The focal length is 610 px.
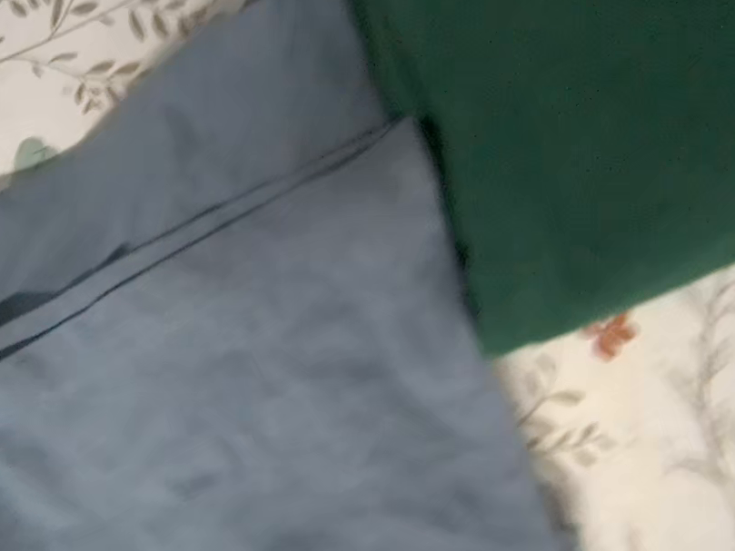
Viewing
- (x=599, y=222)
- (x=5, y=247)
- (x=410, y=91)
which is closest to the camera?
(x=599, y=222)

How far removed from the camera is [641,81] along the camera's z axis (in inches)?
6.58

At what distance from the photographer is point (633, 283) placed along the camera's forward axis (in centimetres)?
16.8

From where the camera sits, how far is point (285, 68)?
0.553ft

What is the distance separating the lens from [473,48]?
169mm

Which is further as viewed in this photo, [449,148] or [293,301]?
[293,301]

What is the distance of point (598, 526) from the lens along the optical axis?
0.668 feet

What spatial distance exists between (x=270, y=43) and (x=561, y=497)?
0.158m

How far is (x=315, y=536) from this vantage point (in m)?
0.191

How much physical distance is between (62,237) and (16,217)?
20 millimetres

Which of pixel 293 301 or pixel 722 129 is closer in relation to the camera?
pixel 722 129

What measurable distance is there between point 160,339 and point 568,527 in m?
0.142

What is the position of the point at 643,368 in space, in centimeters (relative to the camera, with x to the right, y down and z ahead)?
(8.4, 2.8, 20.5)

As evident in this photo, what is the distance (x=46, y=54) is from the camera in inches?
8.69

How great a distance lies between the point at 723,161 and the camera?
165 millimetres

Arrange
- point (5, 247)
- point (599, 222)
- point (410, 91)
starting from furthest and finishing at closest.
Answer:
point (5, 247) → point (410, 91) → point (599, 222)

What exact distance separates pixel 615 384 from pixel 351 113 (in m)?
0.115

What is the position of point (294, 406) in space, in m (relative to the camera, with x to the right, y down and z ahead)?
(-0.025, 0.039, 0.192)

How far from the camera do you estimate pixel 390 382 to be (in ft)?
0.638

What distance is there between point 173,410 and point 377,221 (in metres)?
0.087

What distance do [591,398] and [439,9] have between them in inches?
4.74

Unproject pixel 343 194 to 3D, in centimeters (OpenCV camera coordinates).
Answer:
(-0.9, -2.3, 18.9)
